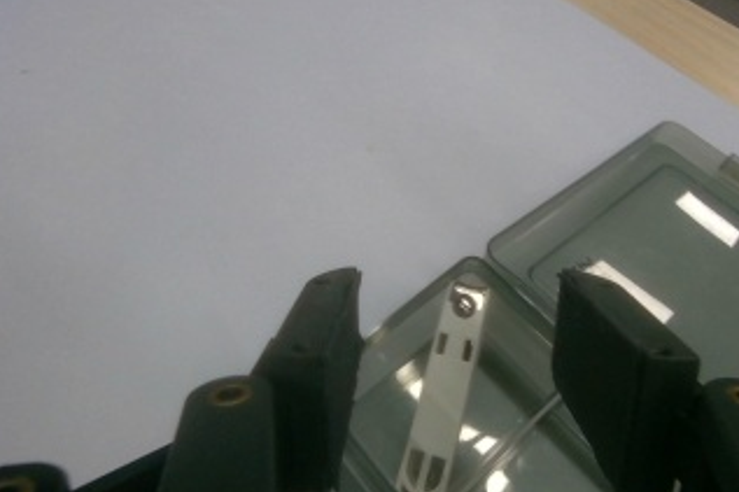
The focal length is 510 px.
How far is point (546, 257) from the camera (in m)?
0.201
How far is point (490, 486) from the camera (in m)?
0.165
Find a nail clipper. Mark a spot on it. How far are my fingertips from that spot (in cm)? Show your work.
Where the fingertips would meet: at (451, 311), depth ~ 11.2 cm
Nail clipper: at (444, 402), depth ~ 15.6 cm
Forward = object depth - fingertip depth = 15.6 - 11.2 = 4.4 cm
Right of the fingertips ~ 0.1 cm
Down from the fingertips ~ 3.1 cm
Distance = sqrt(forward**2 + right**2 + down**2) = sqrt(4.4**2 + 0.1**2 + 3.1**2) = 5.4 cm
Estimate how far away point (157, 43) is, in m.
0.265
